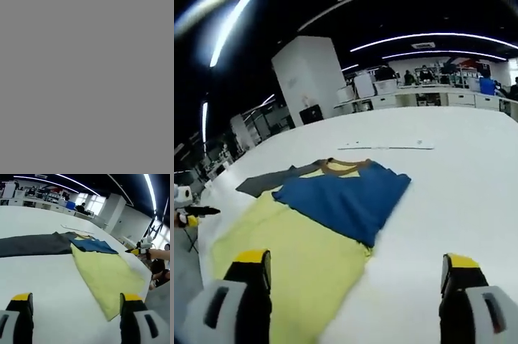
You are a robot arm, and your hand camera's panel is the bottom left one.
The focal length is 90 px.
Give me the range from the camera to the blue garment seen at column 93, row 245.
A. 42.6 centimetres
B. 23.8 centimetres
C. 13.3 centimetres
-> A.
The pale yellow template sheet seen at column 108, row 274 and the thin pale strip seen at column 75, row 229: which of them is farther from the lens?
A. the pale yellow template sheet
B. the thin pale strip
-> B.
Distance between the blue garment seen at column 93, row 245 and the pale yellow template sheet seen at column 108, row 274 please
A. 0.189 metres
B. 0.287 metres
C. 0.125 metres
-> A.
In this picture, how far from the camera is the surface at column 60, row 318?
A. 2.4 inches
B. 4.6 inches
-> B.
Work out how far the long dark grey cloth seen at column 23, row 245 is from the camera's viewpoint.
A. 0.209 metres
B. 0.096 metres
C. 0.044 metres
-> A.
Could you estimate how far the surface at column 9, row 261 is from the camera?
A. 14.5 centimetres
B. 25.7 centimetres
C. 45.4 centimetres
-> A.
